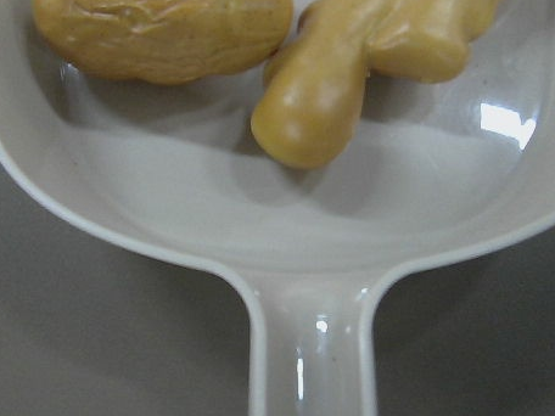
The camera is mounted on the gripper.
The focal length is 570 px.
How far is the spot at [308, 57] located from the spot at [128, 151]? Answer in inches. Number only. 3.0
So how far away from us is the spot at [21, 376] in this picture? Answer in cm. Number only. 20.2
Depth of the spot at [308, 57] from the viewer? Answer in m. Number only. 0.198
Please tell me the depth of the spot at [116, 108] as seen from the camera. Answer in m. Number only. 0.222
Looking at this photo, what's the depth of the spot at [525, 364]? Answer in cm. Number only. 20.1
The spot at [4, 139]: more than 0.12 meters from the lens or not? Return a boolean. True
